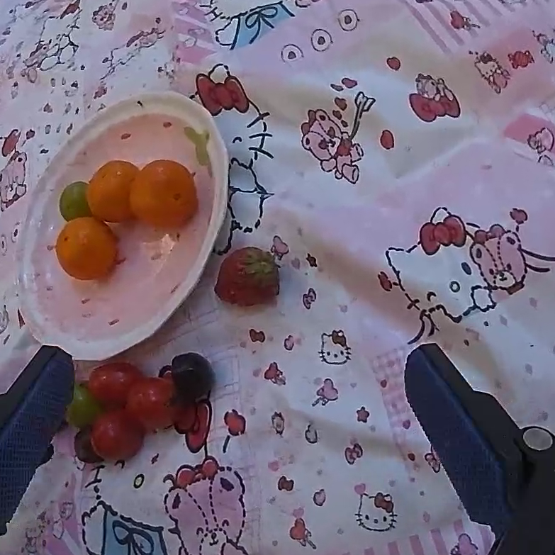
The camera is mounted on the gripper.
To place the strawberry @ (247, 277) at the green fruit @ (73, 200), the robot would have to move it horizontally to the left in the image.
In this picture, the strawberry @ (247, 277) is positioned, with respect to the pink cover @ (502, 57), to the left.
From the camera's view, relative to the strawberry @ (247, 277), the plate @ (101, 319) is on the left.
With the pink cover @ (502, 57) as reference, camera depth of the plate @ (101, 319): farther.
the pink cover @ (502, 57) is the destination; in depth from the camera, the green fruit @ (73, 200) goes closer
Compared with the green fruit @ (73, 200), the strawberry @ (247, 277) is, in distance from the camera, closer.
For the plate @ (101, 319) versus the green fruit @ (73, 200) in the camera frame, the vertical direction is down.
Toward the plate @ (101, 319), the pink cover @ (502, 57) must move in the image in this vertical direction: down.
